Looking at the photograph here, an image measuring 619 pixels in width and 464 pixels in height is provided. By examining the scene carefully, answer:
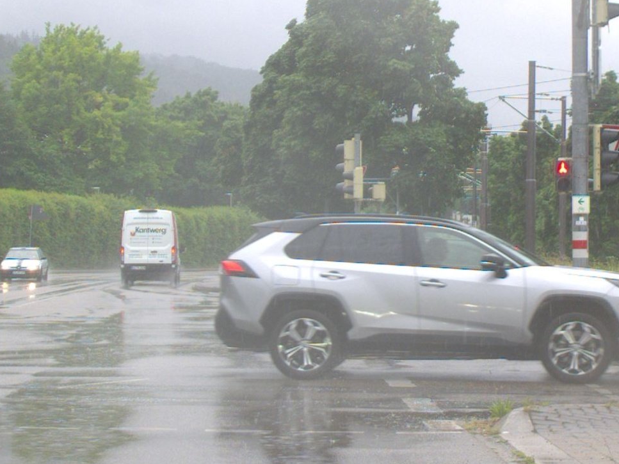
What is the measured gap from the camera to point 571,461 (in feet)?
47.3

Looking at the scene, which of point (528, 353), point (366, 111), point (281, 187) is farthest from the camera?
point (281, 187)

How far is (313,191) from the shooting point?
230 feet

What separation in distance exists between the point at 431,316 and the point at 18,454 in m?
7.51

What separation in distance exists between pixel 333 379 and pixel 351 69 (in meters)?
38.2

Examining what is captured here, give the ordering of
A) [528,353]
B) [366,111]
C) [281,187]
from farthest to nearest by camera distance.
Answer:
[281,187] → [366,111] → [528,353]

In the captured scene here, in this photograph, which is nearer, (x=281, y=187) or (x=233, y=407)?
(x=233, y=407)

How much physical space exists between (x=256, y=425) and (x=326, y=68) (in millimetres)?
38549

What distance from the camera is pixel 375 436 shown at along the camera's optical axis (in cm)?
2187

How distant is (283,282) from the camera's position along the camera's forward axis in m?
22.1

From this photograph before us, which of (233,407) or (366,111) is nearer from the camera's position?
(233,407)

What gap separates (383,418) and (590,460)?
768cm

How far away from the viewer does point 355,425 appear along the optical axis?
21900 mm

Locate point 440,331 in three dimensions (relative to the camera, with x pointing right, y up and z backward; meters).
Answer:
(1.31, -0.99, -21.88)

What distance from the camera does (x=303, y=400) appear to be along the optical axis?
22.0 metres

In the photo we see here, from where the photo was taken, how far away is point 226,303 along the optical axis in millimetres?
22100

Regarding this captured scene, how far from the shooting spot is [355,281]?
2196 cm

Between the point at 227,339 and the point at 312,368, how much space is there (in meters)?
0.91

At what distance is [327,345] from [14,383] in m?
3.15

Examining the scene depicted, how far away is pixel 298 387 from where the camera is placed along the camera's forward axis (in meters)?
21.9

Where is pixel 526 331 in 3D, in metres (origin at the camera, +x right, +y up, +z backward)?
(2.15, -0.99, -21.75)

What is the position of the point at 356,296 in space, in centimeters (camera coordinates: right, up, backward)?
(47, -65, -2197)

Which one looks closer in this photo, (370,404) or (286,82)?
(370,404)
